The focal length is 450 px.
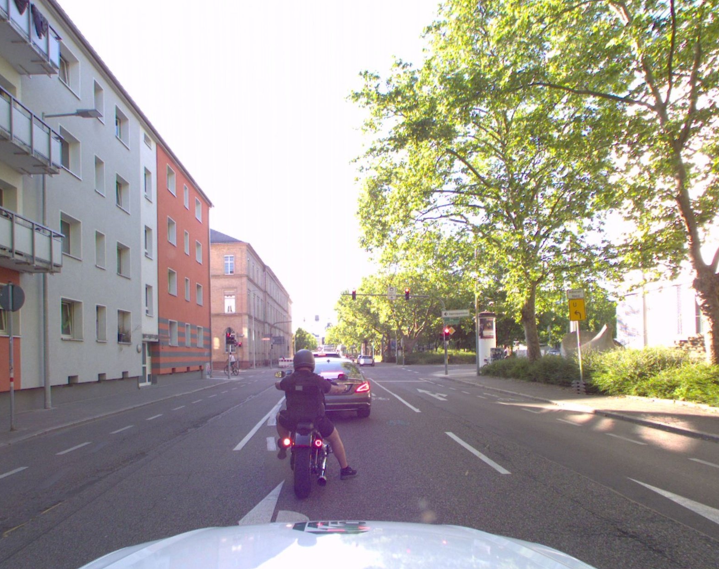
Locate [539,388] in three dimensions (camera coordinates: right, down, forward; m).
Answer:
(6.87, 4.01, 17.44)

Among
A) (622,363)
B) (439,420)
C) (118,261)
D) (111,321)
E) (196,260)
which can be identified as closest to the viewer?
(439,420)

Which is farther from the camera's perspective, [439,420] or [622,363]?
[622,363]

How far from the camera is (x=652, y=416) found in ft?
33.1

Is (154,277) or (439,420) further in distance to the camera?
(154,277)

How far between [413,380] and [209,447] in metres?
18.7

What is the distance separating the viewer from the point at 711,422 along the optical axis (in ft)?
30.0

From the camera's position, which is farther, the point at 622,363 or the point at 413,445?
the point at 622,363

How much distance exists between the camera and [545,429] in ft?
29.3

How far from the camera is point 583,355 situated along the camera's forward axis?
16085 millimetres

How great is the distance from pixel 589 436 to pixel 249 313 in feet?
149

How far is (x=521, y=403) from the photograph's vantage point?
13.7 metres

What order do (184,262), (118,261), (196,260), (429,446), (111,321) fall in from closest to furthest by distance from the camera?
(429,446) < (111,321) < (118,261) < (184,262) < (196,260)

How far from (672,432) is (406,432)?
5049mm

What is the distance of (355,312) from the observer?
75.6 metres

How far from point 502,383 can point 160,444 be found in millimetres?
16266

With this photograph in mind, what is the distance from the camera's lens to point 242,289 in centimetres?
4813

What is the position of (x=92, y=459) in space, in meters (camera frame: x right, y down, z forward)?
(-4.18, 2.68, 6.34)

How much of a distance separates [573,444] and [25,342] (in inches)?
535

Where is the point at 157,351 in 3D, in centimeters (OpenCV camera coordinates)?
(-1013, 331, 2133)

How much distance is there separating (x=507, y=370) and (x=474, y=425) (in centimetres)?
1397

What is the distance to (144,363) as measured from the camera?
20.7 meters

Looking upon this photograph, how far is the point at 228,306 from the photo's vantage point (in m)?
48.4
